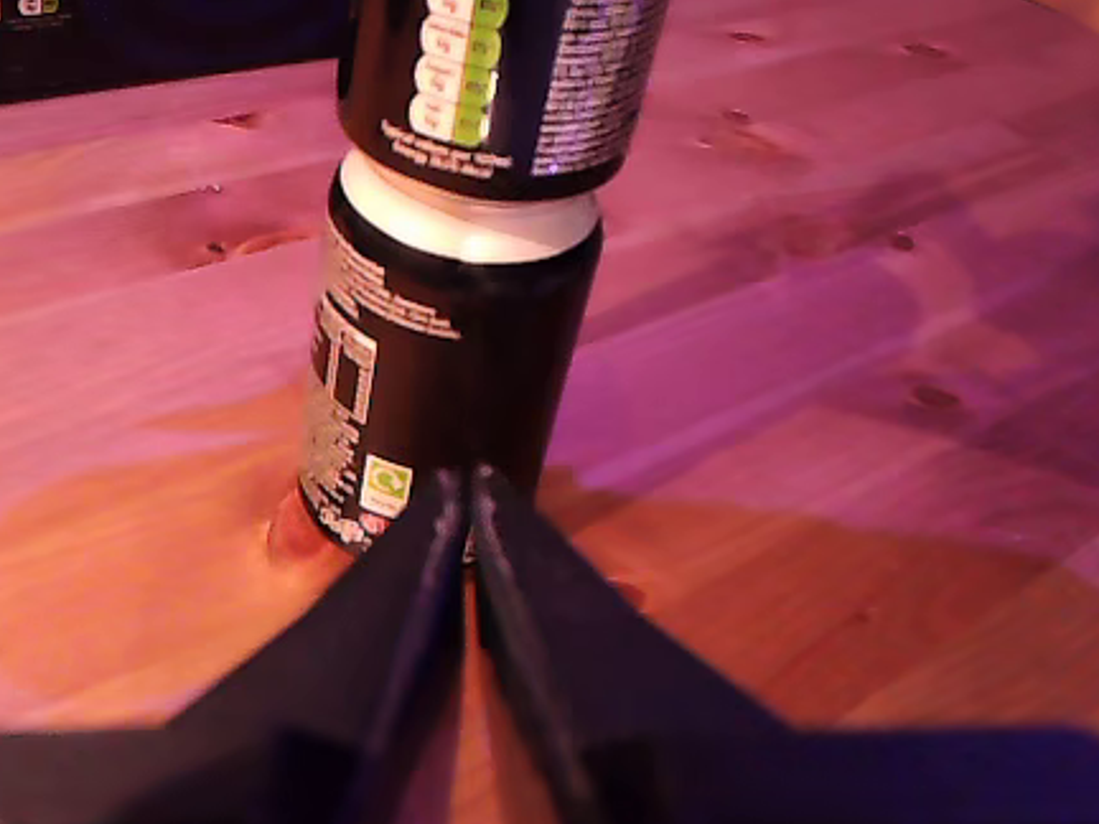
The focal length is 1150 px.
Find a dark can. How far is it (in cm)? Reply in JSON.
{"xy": [451, 298], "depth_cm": 23.5}
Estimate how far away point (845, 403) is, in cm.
38.4
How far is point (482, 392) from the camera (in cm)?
24.9
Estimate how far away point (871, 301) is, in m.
0.44
